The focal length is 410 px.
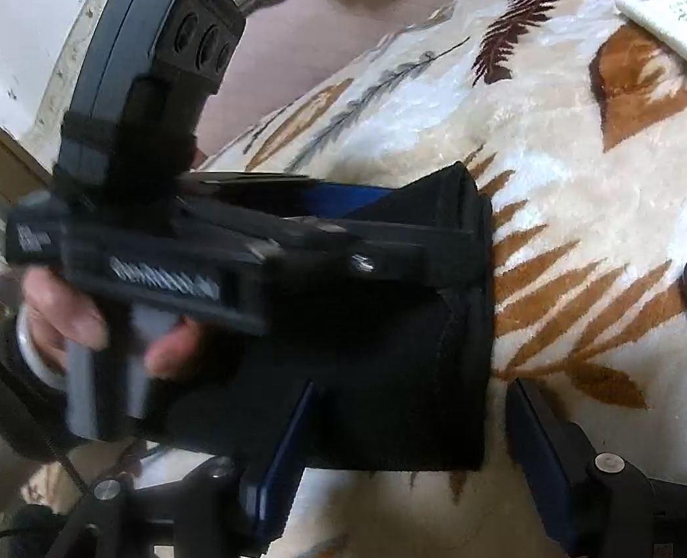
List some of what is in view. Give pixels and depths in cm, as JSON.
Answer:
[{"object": "pants", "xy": [399, 376], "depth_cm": 12.6}]

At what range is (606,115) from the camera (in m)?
0.140

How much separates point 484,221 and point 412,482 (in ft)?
0.326

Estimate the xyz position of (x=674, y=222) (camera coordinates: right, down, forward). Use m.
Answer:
(0.105, -0.019, 0.097)

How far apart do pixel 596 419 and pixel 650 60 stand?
176 millimetres

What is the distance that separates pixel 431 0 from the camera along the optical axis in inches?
17.03

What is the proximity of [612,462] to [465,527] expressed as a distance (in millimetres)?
51

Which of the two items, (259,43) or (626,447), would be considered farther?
(259,43)

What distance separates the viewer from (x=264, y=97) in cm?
62.2

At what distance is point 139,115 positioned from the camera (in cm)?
10.6

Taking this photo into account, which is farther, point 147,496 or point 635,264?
point 635,264

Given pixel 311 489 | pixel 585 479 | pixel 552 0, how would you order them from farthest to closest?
pixel 552 0 → pixel 311 489 → pixel 585 479

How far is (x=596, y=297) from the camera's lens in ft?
0.350

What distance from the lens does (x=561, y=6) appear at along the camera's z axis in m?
0.222

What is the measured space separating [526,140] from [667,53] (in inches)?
3.77

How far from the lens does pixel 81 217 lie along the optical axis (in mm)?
98

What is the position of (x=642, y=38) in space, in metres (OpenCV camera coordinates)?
(0.157, -0.136, 0.148)

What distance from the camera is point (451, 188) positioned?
0.149m
